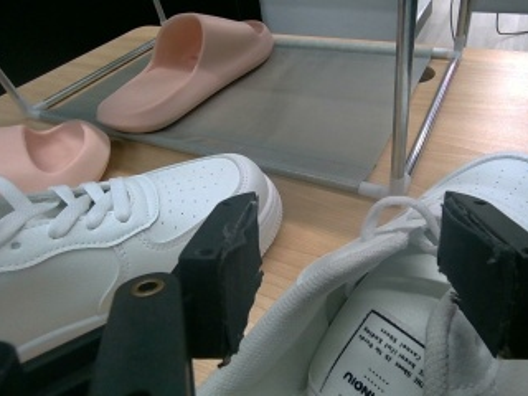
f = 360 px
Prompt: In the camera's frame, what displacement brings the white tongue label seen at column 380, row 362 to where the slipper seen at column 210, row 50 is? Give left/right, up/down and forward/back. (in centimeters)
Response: Left: 14.9 cm, up: 23.4 cm, forward: 27.4 cm.

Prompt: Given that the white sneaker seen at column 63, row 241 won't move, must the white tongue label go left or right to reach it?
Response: Left.

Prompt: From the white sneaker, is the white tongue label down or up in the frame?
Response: Down.

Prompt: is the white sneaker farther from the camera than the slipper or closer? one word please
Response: Closer.

